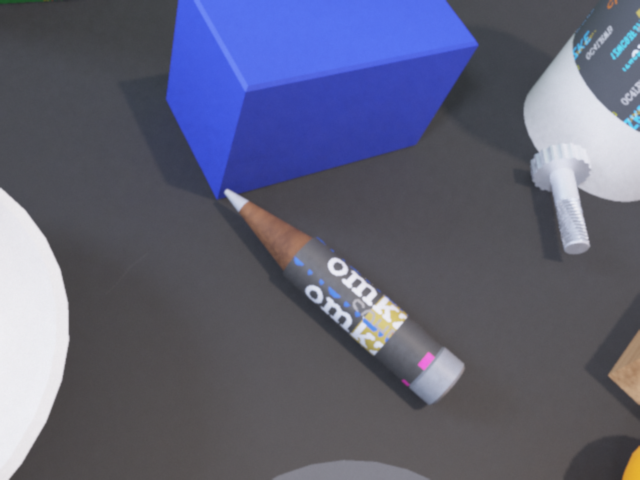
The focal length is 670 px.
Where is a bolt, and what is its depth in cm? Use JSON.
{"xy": [562, 180], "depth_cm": 28.0}
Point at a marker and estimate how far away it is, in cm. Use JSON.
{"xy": [356, 305], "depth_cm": 22.1}
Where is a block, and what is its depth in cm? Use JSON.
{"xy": [308, 82], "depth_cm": 21.0}
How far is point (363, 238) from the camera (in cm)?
25.6
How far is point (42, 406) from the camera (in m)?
0.166
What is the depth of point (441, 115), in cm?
30.3
